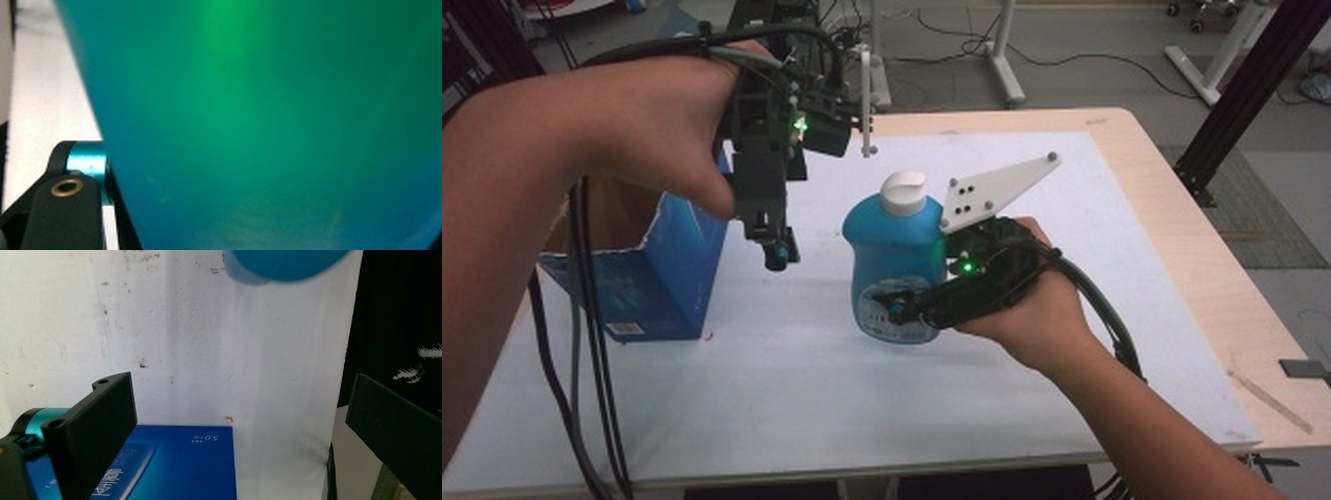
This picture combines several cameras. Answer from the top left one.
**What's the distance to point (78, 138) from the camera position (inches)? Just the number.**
9.6

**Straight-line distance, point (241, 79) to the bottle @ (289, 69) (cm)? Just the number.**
0.5

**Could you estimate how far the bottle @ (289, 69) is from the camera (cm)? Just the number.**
3.8

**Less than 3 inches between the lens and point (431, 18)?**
Yes

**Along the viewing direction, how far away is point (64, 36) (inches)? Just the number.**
12.1

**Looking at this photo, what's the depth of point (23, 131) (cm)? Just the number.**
24.8

